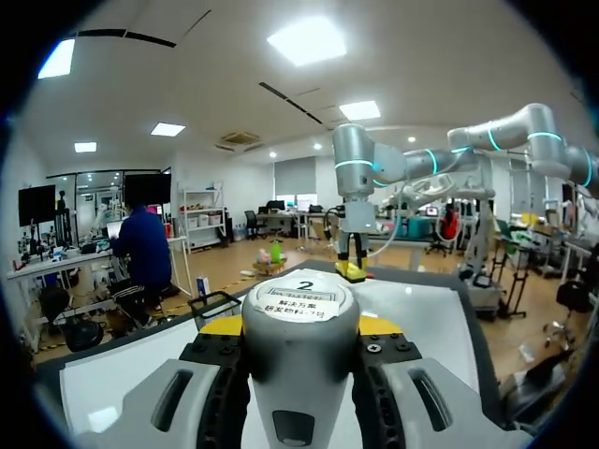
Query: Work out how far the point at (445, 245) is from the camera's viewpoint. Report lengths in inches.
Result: 147.6
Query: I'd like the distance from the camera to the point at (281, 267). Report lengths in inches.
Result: 117.2
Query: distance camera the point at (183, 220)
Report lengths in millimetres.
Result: 4078
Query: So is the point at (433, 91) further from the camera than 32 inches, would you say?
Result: Yes.
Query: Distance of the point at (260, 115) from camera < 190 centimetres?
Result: No.
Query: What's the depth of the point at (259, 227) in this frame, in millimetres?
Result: 5984
